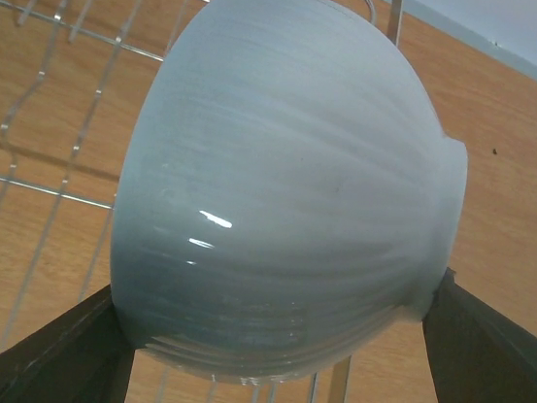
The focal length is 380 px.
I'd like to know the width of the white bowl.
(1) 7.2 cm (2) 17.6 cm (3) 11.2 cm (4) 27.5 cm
1
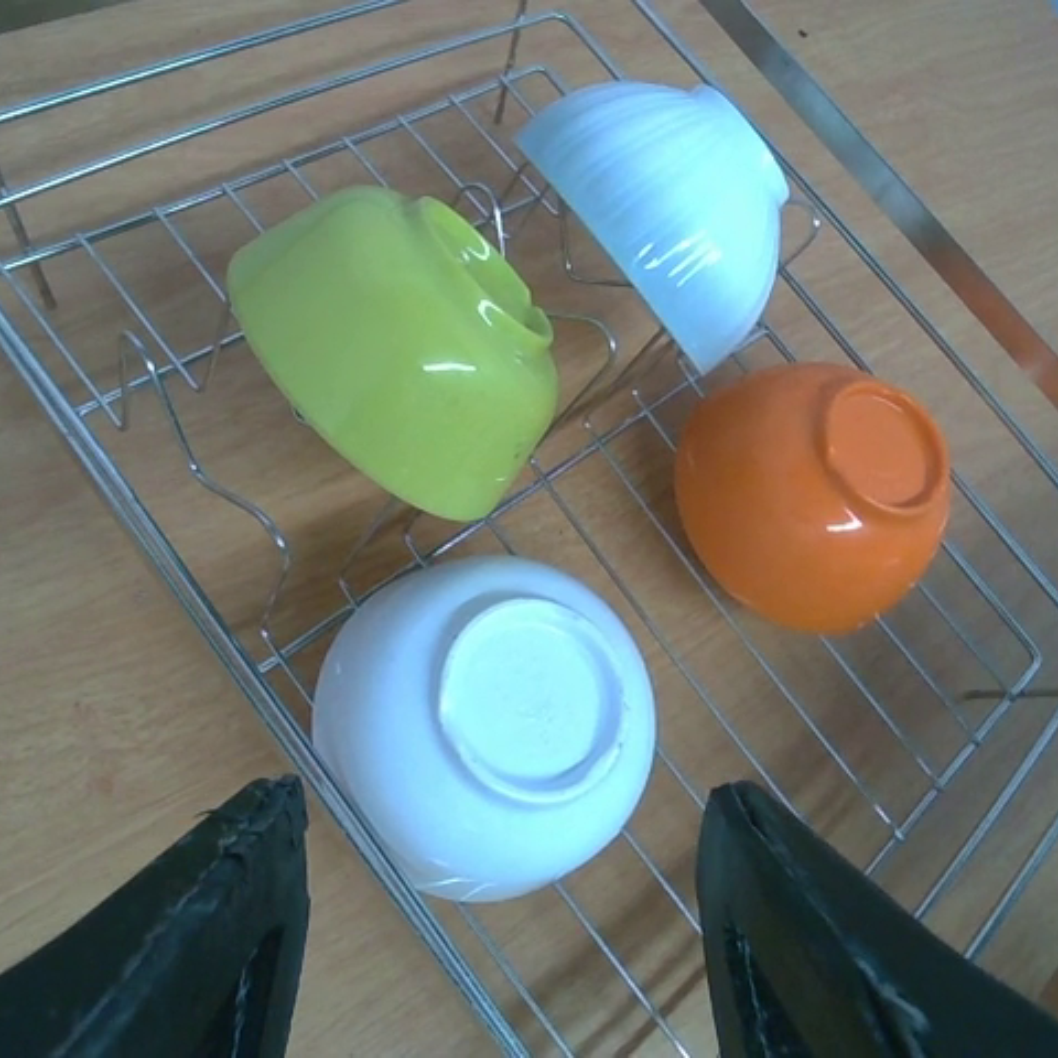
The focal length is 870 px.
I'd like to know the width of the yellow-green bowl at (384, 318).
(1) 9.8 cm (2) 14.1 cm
1
